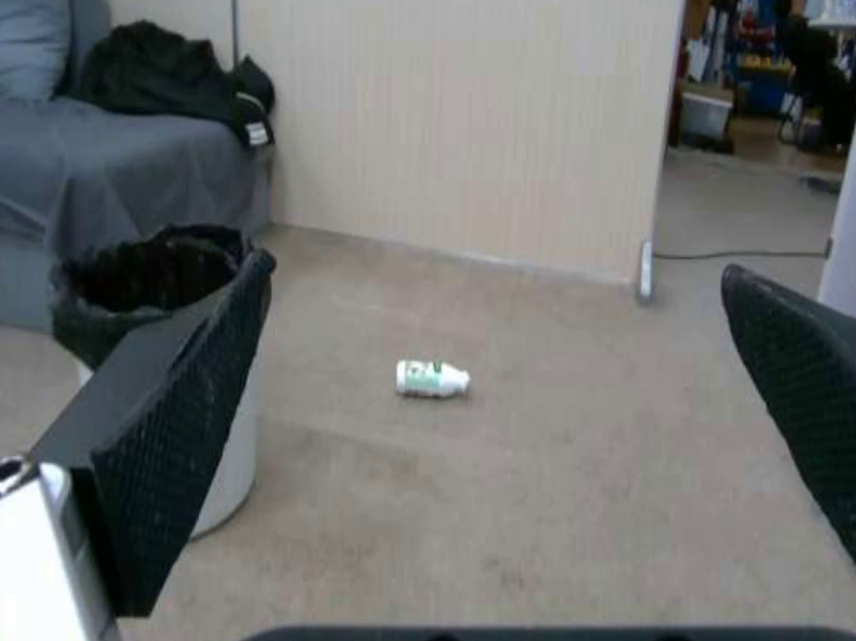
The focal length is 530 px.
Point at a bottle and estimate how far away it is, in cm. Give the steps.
Position in the image: (432, 380)
Opposite edges: (396, 377), (469, 380)
Size in pixels = sqrt((469 - 396)**2 + (380 - 377)**2) = 73 px
Actual size ~ 13.8 cm
Depth = focal length * actual size / size in pixels = 530 * 13.8 / 73 = 100.2 cm
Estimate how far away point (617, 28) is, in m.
1.443
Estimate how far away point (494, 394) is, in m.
1.038
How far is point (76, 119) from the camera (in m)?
1.244
